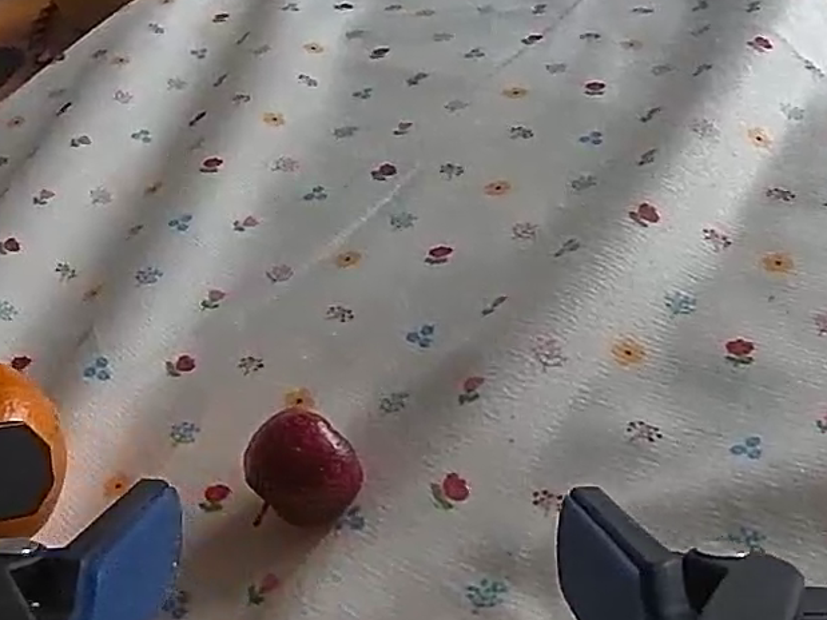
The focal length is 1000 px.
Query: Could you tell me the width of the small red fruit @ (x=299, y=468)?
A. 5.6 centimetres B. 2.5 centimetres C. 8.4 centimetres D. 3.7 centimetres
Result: B.
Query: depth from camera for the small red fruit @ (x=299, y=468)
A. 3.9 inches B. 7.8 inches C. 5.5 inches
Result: B.
